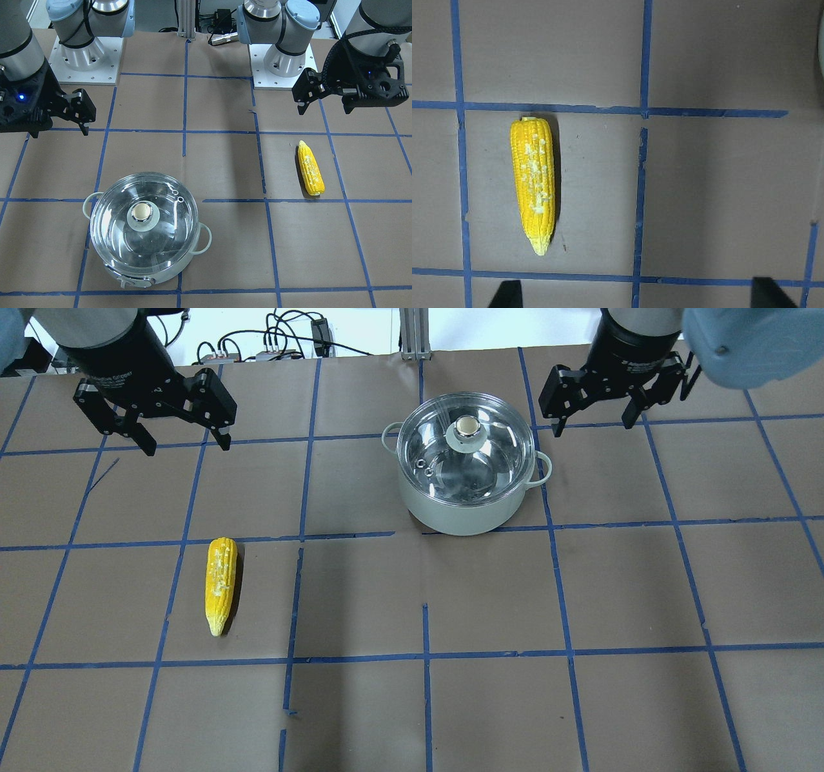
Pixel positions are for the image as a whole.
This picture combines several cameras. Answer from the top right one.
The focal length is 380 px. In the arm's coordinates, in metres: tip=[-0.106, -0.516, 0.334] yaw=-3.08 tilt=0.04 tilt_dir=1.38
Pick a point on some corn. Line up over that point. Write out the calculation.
Corn: pixel (536, 184)
Going straight down, the gripper lands at: (618, 158)
Error right in the picture ≈ -0.101 m
Error up in the picture ≈ -0.022 m
Picture right, in the arm's axes = (cos(yaw), sin(yaw)) = (cos(-3.08), sin(-3.08)) = (-0.998, -0.062)
Picture up, in the arm's axes = (-sin(yaw), cos(yaw)) = (0.062, -0.998)
Move = error right * picture right + error up * picture up = -0.101 * (-0.998, -0.062) + (-0.022) * (0.062, -0.998) = (0.099, 0.028) m
New position = tip + move = (-0.106, -0.516) + (0.099, 0.028) = (-0.007, -0.488) m
Length of the move = sqrt(0.099^2 + 0.028^2) = 0.103 m
Lined up to begin with (within 0.02 m)? 0.103 >= 0.02, so no
